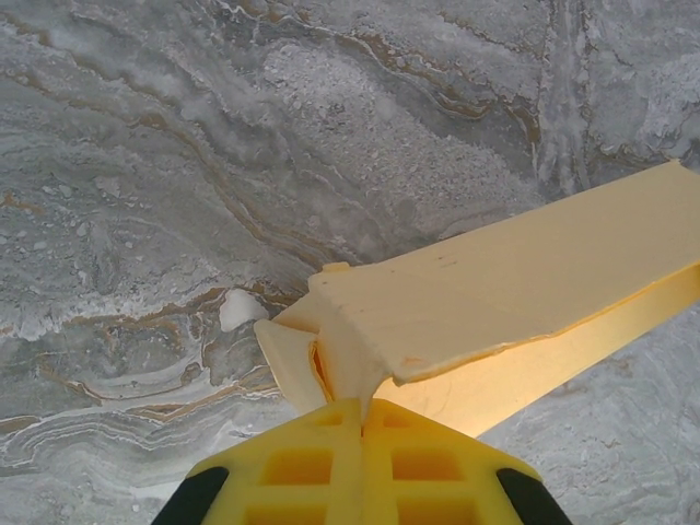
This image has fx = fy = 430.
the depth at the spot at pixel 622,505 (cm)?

26.2 centimetres

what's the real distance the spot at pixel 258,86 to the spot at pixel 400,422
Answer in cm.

17.7 centimetres

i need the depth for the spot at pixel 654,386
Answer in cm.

27.9 centimetres

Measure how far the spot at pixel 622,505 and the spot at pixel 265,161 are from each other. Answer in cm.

29.3 centimetres

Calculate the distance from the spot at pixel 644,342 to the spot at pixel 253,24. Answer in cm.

30.1 centimetres

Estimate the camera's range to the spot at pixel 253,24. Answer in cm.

20.5 centimetres

